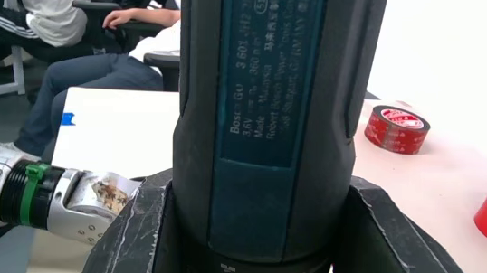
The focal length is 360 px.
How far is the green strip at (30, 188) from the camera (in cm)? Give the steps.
Actual size ≈ 4.9 cm
Opposite edges: (20, 220), (38, 164)
Size in pixels = √((38 − 20)² + (220 − 164)²) = 59 px
Distance from the camera = focal length × actual size ÷ size in pixels = 360 × 4.9 ÷ 59 = 29.9 cm
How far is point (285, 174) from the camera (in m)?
0.061
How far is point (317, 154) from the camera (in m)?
0.061
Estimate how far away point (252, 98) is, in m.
0.058
